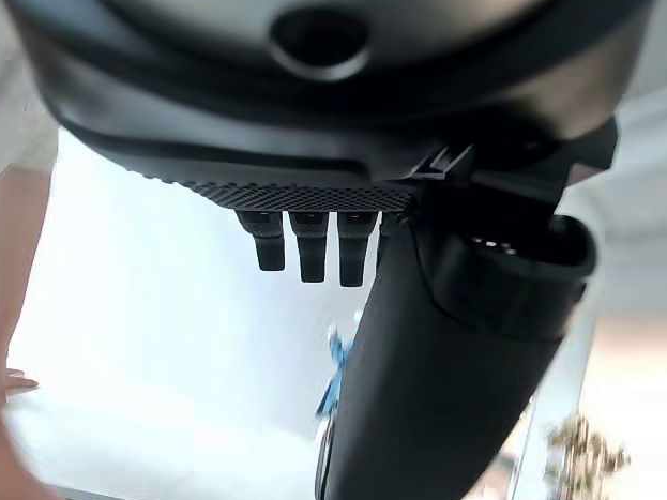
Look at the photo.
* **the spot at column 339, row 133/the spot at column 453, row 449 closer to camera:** the spot at column 339, row 133
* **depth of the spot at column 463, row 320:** 6.3 cm
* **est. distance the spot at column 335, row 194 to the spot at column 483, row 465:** 7.5 cm
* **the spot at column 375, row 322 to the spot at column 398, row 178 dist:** 3.5 cm
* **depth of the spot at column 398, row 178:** 6.4 cm
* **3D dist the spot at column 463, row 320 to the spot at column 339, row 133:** 4.2 cm
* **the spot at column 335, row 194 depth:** 7.8 cm
